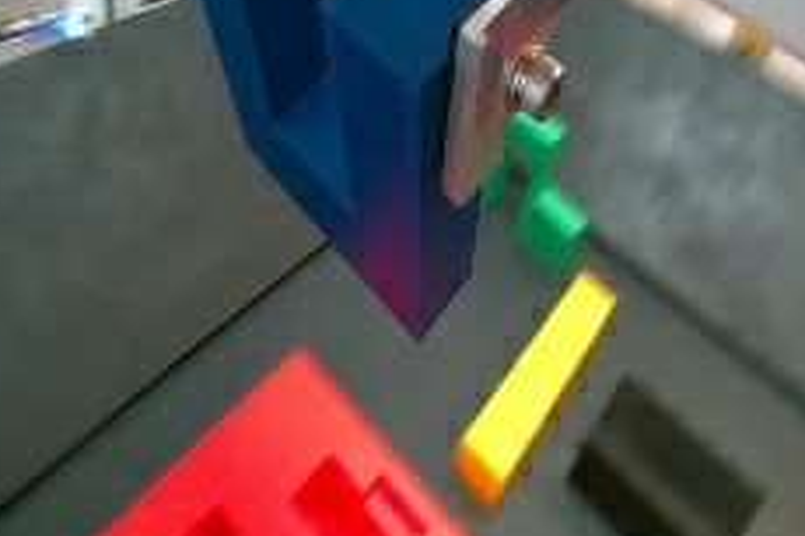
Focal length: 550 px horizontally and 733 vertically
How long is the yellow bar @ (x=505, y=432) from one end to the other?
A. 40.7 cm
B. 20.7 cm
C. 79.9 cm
B.
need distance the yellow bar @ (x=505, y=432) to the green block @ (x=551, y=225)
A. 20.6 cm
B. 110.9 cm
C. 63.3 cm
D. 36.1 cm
A.
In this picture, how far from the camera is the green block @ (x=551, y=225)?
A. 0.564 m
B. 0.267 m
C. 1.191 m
A.
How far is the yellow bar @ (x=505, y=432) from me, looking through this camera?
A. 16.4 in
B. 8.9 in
A.
